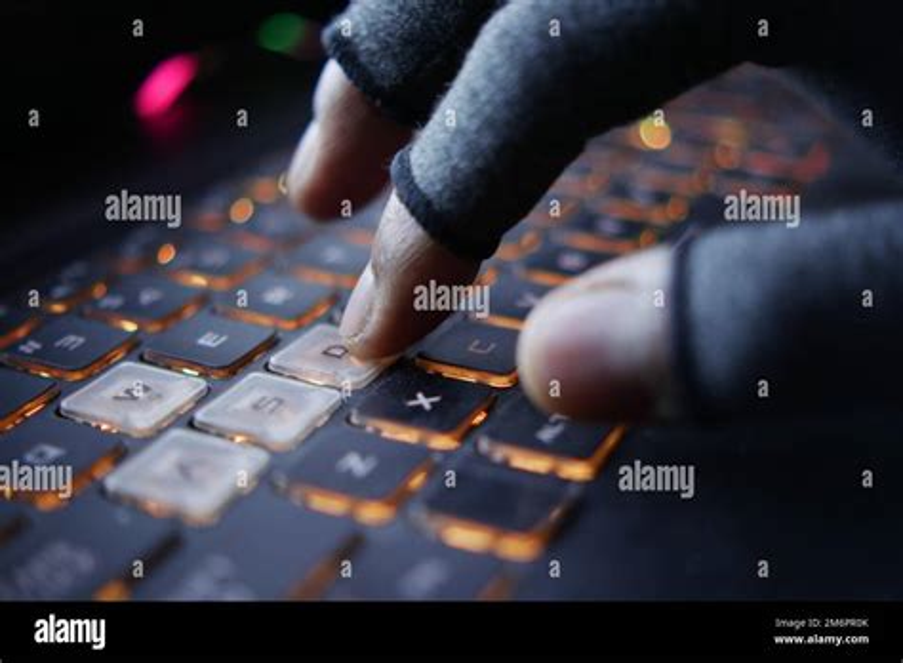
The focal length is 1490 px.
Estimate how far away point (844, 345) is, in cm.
14.9
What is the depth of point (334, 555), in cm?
15.4
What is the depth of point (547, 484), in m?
0.164
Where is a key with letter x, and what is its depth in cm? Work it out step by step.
Location: (423, 408)
Edge pixels: (353, 410), (488, 408)
Span in the image = √((488 − 353)² + (410 − 408)²) = 135 px
Physical span ≈ 1.6 cm
Distance from the camera = focal length × physical span ÷ span in the image = 1490 × 1.6 ÷ 135 = 17.7 cm
